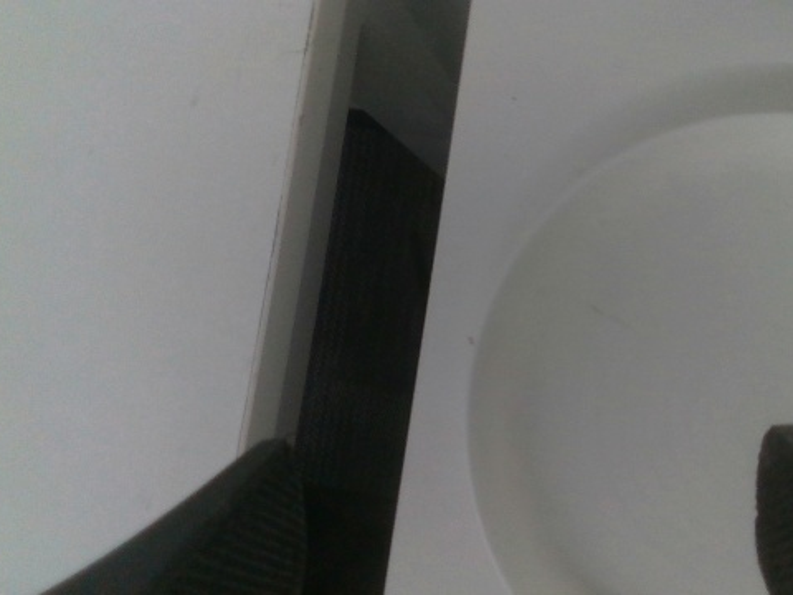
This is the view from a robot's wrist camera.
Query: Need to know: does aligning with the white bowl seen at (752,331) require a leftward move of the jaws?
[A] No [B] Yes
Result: [A] No
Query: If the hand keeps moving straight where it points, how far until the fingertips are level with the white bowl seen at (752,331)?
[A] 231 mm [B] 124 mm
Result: [B] 124 mm
